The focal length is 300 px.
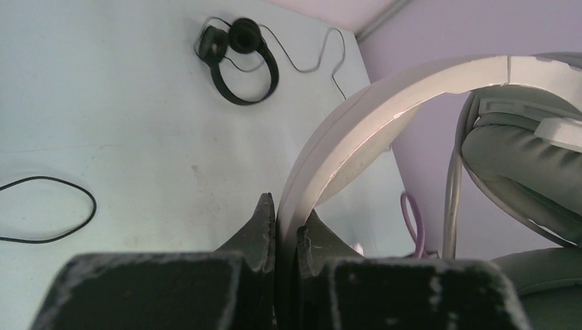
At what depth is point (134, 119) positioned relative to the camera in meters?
0.466

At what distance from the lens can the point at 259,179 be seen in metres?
0.572

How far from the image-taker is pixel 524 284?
154mm

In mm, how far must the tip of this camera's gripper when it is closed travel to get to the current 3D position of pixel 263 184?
428

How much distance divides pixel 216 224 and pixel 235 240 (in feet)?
1.396

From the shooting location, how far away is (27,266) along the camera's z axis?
34.1 cm

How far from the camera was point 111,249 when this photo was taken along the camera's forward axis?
39.5 centimetres

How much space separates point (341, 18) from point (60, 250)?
88.0 cm

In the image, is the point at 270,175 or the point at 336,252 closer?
the point at 336,252

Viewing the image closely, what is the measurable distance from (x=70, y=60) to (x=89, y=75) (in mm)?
32

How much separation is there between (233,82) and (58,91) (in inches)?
11.47

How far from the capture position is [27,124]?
382mm

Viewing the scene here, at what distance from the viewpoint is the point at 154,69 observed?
0.512 m

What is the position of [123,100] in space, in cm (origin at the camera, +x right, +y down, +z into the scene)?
(-27.0, -10.3, 46.5)

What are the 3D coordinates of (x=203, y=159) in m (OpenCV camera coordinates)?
(-0.157, -0.010, 0.515)

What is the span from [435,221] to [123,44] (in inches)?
33.67

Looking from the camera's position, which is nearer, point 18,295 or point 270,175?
point 18,295

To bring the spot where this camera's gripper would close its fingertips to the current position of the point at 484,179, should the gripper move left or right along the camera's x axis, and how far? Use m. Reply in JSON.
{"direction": "right", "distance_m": 0.095}

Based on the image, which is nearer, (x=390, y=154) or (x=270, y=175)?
(x=270, y=175)

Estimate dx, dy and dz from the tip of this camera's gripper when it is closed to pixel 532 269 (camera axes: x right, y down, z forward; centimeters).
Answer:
(13.1, 3.8, 0.8)

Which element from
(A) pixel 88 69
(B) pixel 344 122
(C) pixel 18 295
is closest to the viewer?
(B) pixel 344 122

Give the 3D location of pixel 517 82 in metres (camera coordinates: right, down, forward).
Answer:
(0.074, -0.027, 0.096)

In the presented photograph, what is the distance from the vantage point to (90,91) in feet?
1.442

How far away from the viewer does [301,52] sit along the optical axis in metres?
0.773

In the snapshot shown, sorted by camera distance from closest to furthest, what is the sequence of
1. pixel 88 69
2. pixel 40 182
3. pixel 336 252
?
pixel 336 252
pixel 40 182
pixel 88 69

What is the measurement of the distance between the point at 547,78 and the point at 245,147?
51.0 cm

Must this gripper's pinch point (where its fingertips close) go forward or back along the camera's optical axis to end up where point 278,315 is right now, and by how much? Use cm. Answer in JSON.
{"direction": "back", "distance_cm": 5.3}
